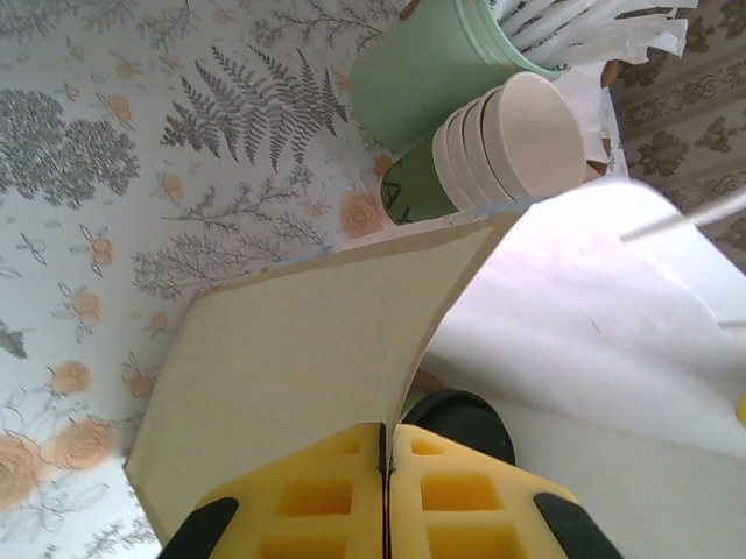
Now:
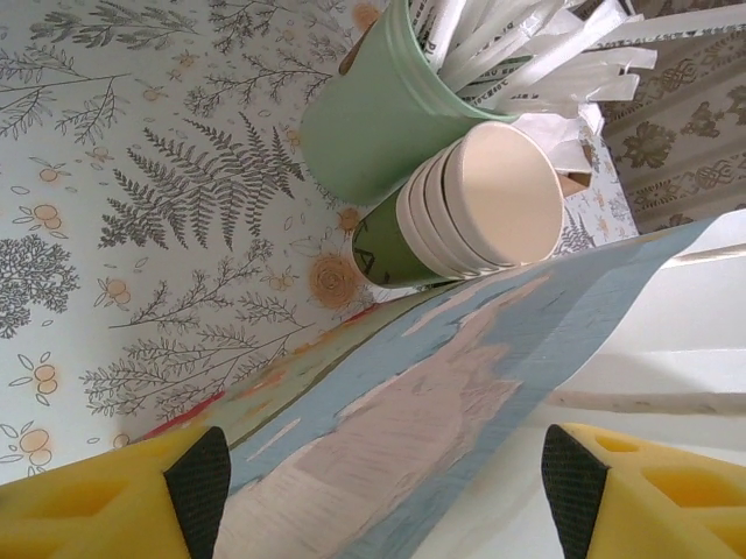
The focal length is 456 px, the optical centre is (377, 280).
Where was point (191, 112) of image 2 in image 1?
[255, 40]
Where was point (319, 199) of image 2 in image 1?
[359, 142]
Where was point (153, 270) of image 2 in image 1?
[205, 175]
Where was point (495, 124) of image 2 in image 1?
[538, 76]
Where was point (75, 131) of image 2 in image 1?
[151, 36]
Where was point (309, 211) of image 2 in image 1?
[348, 151]
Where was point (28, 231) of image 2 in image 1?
[101, 117]
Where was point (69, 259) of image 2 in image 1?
[133, 149]
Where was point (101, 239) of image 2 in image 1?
[164, 137]
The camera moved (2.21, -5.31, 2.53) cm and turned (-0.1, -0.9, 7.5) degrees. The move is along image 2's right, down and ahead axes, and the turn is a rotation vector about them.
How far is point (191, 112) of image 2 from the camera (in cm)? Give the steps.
Same point in image 1: (255, 40)
Lens distortion: small
With the camera's turn undone = (255, 40) rotated by (0.1, 0.9, -7.5) degrees = (232, 58)
Parallax in y = 58 - 112 = -54 px
Pixels from centre = 58 - 280 = -222 px
Depth = (focal length * move down - pixels from centre * move ahead) / parallax = (456 * (-5.31) - (-222) * 2.53) / (-54) = (-2421.36 - (-561.66)) / (-54) = -1859.7 / (-54) = 34.4 cm
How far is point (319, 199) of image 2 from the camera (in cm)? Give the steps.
Same point in image 1: (359, 142)
Lens distortion: small
With the camera's turn undone = (359, 142) rotated by (0.1, 0.9, -7.5) degrees = (348, 144)
Parallax in y = 144 - 199 = -55 px
Pixels from centre = 144 - 280 = -136 px
Depth = (focal length * move down - pixels from centre * move ahead) / parallax = (456 * (-5.31) - (-136) * 2.53) / (-55) = (-2421.36 - (-344.08)) / (-55) = -2077.28 / (-55) = 37.8 cm
